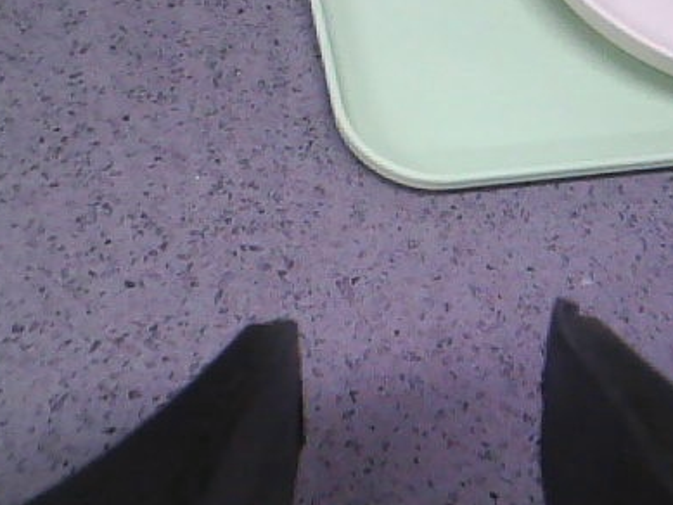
### Work out which of the spot at pixel <478, 386> and the spot at pixel <284, 329> is closer to the camera.
The spot at pixel <284, 329> sits closer.

### Which lies at a shorter distance from the camera: the spot at pixel <85, 319> or the spot at pixel <403, 38>?
the spot at pixel <85, 319>

### Looking at this photo, what's the depth of the spot at pixel <147, 95> in m? No need to be exact.
Roughly 0.29 m.

### Range to the spot at pixel <194, 49> in m? No need to be exact.
Its depth is about 0.30 m.

### More than 0.1 m between the camera and the spot at pixel <611, 236>?
yep

### Any idea how far the spot at pixel <611, 236> is from the spot at pixel <478, 386> in m? No need to be exact.
It's about 0.07 m.

### Distance from the spot at pixel <147, 95> to the spot at pixel <403, 38> in m? No need to be exact.
Somewhere around 0.09 m.

